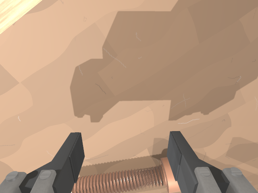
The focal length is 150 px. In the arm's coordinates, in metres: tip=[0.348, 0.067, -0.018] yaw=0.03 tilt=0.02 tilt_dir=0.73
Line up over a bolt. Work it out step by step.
Bolt: pixel (128, 180)
Spot straight below the gripper: (124, 119)
Error right in the picture ~ 0.003 m
Error up in the picture ~ -0.055 m
Picture right, in the arm's axes = (cos(yaw), sin(yaw)) = (cos(0.03), sin(0.03)) = (1.000, 0.030)
Picture up, in the arm's axes = (-sin(yaw), cos(yaw)) = (-0.030, 1.000)
Move = error right * picture right + error up * picture up = 0.003 * (1.000, 0.030) + (-0.055) * (-0.030, 1.000) = (0.005, -0.055) m
Target = tip + move = (0.348, 0.067) + (0.005, -0.055) = (0.353, 0.012) m
Length of the move = sqrt(0.005**2 + (-0.055)**2) = 0.055 m
Lined up before the move (within 0.02 m)? 0.055 >= 0.02, so no
